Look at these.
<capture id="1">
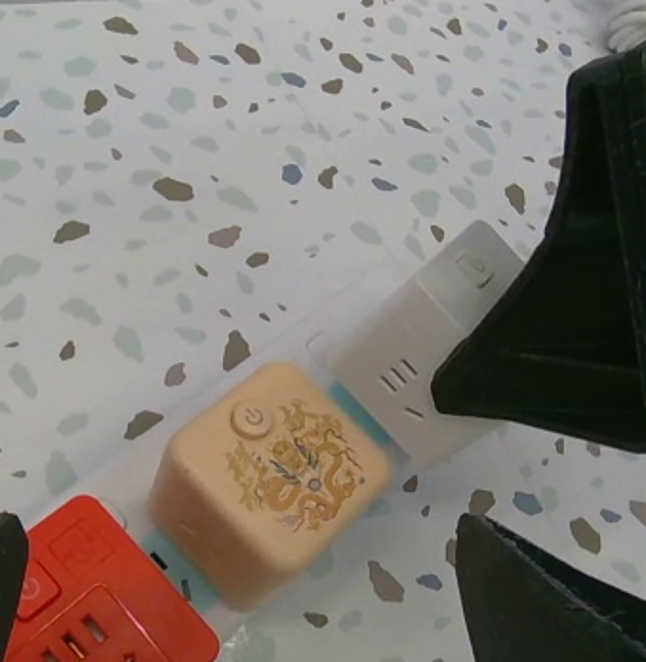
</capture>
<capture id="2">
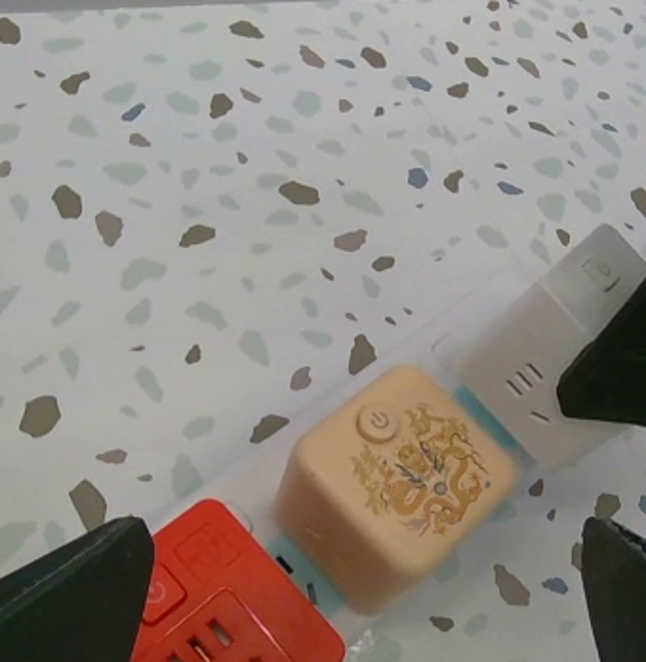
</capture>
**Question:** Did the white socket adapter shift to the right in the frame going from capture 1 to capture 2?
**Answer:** yes

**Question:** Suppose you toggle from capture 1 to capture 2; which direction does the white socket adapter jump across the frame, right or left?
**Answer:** right

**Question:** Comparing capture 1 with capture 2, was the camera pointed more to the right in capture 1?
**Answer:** yes

